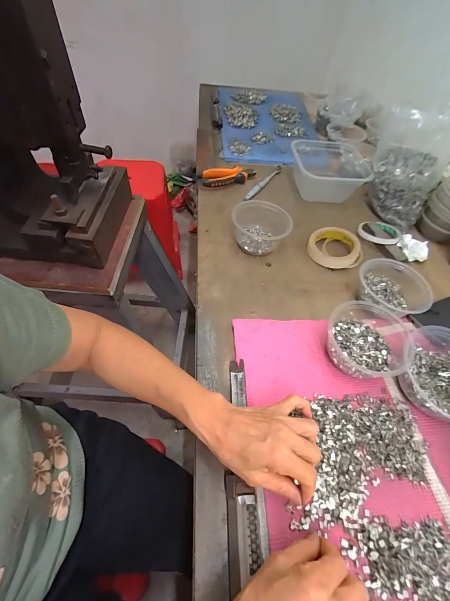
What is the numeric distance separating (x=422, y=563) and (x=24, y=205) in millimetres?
758

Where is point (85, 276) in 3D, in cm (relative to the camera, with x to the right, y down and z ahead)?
(-26.9, -4.5, 52.6)

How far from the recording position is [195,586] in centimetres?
27.2

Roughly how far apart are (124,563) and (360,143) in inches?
42.55

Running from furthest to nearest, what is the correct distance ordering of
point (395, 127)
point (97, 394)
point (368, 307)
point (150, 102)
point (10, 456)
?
point (150, 102) → point (97, 394) → point (395, 127) → point (368, 307) → point (10, 456)

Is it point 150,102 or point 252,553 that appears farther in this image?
point 150,102

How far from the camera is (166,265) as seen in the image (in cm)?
88.2

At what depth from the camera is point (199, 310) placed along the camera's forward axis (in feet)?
1.51

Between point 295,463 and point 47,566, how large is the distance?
0.33m

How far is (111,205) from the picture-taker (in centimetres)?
57.6

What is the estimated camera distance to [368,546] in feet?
0.95

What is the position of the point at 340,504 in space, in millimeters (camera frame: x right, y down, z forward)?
(130, 230, 307)

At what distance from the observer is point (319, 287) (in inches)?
20.28

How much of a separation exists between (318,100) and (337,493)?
111.2 centimetres

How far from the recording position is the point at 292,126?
2.842ft

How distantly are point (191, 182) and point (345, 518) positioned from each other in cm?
162.2

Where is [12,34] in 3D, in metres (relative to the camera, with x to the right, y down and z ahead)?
(-0.264, -0.329, 0.337)

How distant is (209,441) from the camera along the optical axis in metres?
0.29

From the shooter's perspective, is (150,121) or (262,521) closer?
(262,521)

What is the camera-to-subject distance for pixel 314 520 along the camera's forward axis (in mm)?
300

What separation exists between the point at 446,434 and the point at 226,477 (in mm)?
302

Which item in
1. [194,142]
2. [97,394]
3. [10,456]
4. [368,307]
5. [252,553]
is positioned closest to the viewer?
[10,456]

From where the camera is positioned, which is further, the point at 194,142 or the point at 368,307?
the point at 194,142
